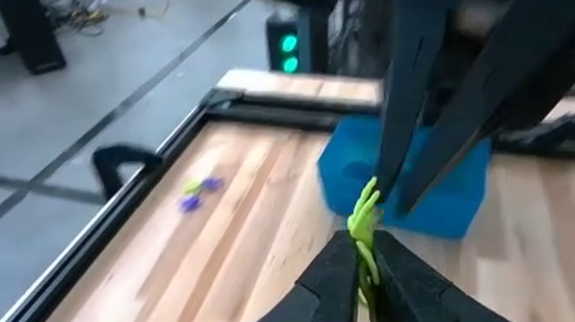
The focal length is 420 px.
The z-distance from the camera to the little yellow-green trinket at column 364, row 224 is 0.10 metres.
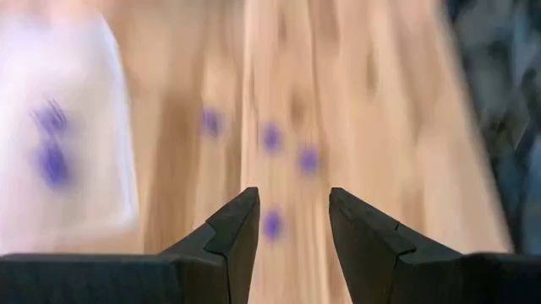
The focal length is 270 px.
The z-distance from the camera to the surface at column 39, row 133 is 0.26 metres.
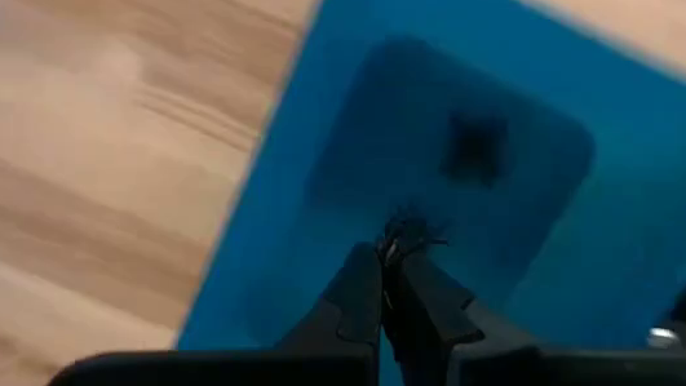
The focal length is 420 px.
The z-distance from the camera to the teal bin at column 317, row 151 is 0.18 metres.
